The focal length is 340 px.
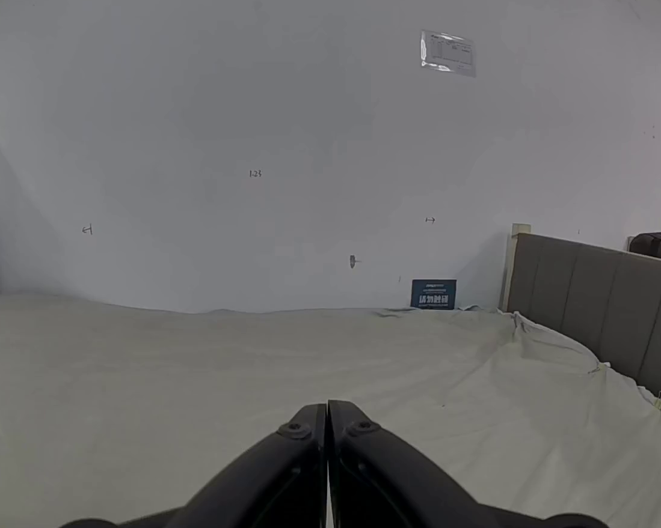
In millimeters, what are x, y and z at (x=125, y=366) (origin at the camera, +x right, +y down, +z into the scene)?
(-452, 227, 649)

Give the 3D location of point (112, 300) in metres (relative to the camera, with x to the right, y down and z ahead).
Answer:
(-0.805, 0.139, 1.101)

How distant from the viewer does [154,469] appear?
384 millimetres

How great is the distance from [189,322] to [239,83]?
2.582 ft

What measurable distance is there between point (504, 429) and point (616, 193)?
142.3 centimetres

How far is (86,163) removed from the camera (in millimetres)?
1001

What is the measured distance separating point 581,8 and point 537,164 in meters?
0.936

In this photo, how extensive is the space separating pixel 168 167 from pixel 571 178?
5.178 feet

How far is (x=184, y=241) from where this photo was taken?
3.585 feet

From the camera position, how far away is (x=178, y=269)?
3.632 ft

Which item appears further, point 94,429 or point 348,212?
point 348,212

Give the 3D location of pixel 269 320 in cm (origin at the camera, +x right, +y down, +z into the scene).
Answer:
(-18.6, 17.2, 101.9)

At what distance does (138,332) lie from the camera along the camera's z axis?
85.0cm

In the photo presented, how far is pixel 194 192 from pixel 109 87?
1.750ft

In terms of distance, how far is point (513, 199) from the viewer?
3.888 ft

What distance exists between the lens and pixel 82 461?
0.357 metres

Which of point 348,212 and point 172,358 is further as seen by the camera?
point 348,212

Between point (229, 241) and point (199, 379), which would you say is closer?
point (199, 379)

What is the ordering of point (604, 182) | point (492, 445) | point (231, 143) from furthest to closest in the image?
point (604, 182) → point (231, 143) → point (492, 445)

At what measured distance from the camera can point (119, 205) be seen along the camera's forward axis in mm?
1045

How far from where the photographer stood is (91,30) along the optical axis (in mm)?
892

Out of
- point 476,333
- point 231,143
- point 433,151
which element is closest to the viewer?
point 476,333
